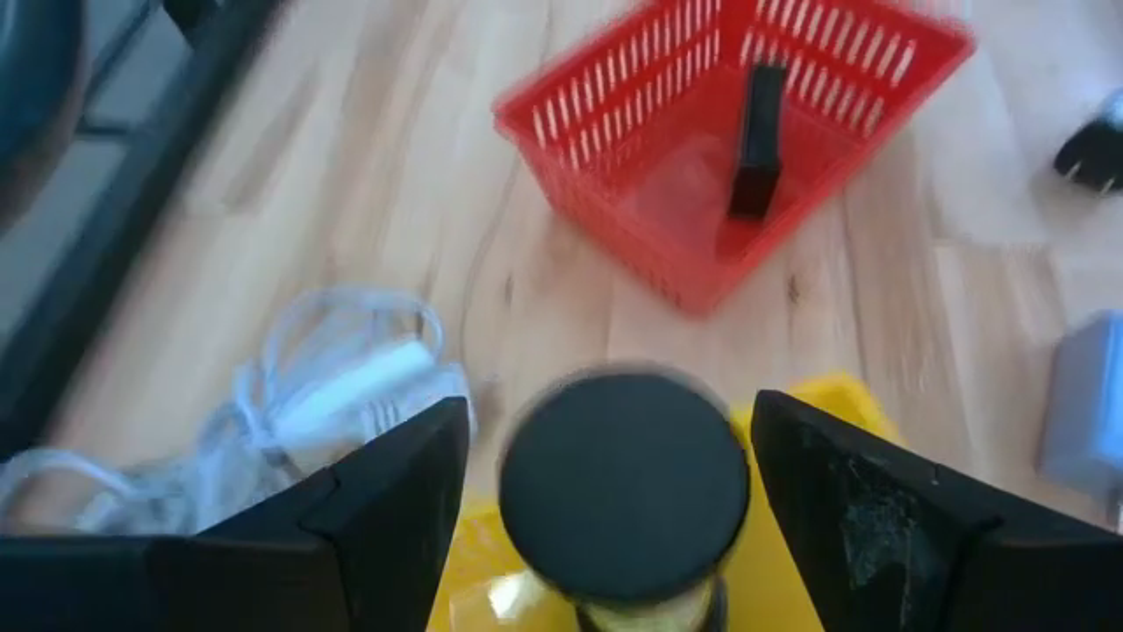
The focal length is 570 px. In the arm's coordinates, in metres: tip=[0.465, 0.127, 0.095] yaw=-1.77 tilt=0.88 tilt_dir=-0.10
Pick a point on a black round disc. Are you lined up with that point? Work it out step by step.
Black round disc: at (625, 466)
Spot straight below the gripper: (617, 420)
Error right in the image ≈ 0.001 m
Error up in the image ≈ -0.010 m
Image right, in the arm's axes = (cos(yaw), sin(yaw)) = (cos(-1.77), sin(-1.77)) = (-0.198, -0.980)
Image up, in the arm's axes = (-sin(yaw), cos(yaw)) = (0.980, -0.198)
Move = error right × image right + error up × image up = 0.001 × (-0.198, -0.980) + (-0.010) × (0.980, -0.198) = (-0.010, 0.001) m
Goal = tip + move = (0.465, 0.127) + (-0.010, 0.001) = (0.455, 0.128) m
Distance to move = √((-0.010)² + 0.001²) = 0.010 m
Lined up (within 0.02 m)? 0.010 < 0.02, so yes
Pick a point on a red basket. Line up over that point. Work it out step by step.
Red basket: at (622, 122)
Spot straight below the gripper: (617, 420)
Error right in the image ≈ 0.007 m
Error up in the image ≈ 0.173 m
Image right, in the arm's axes = (cos(yaw), sin(yaw)) = (cos(-1.77), sin(-1.77)) = (-0.198, -0.980)
Image up, in the arm's axes = (-sin(yaw), cos(yaw)) = (0.980, -0.198)
Move = error right × image right + error up × image up = 0.007 × (-0.198, -0.980) + 0.173 × (0.980, -0.198) = (0.168, -0.041) m
Goal = tip + move = (0.465, 0.127) + (0.168, -0.041) = (0.633, 0.086) m
Distance to move = √(0.168² + (-0.041)²) = 0.173 m
Lined up already (within 0.02 m)? 0.173 ≥ 0.02, so no
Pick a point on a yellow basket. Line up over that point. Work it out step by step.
Yellow basket: at (493, 597)
Spot straight below the gripper: (617, 420)
Error right in the image ≈ -0.045 m
Error up in the image ≈ -0.023 m
Image right, in the arm's axes = (cos(yaw), sin(yaw)) = (cos(-1.77), sin(-1.77)) = (-0.198, -0.980)
Image up, in the arm's axes = (-sin(yaw), cos(yaw)) = (0.980, -0.198)
Move = error right × image right + error up × image up = -0.045 × (-0.198, -0.980) + (-0.023) × (0.980, -0.198) = (-0.014, 0.049) m
Goal = tip + move = (0.465, 0.127) + (-0.014, 0.049) = (0.451, 0.176) m
Distance to move = √((-0.014)² + 0.049²) = 0.051 m
Lined up already (within 0.02 m)? 0.051 ≥ 0.02, so no
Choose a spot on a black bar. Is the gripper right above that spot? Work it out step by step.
Black bar: at (57, 332)
Spot straight below the gripper: (617, 420)
Error right in the image ≈ -0.236 m
Error up in the image ≈ 0.077 m
Image right, in the arm's axes = (cos(yaw), sin(yaw)) = (cos(-1.77), sin(-1.77)) = (-0.198, -0.980)
Image up, in the arm's axes = (-sin(yaw), cos(yaw)) = (0.980, -0.198)
Move = error right × image right + error up × image up = -0.236 × (-0.198, -0.980) + 0.077 × (0.980, -0.198) = (0.122, 0.216) m
Goal = tip + move = (0.465, 0.127) + (0.122, 0.216) = (0.587, 0.343) m
Distance to move = √(0.122² + 0.216²) = 0.248 m
Lined up (within 0.02 m)? 0.248 ≥ 0.02, so no
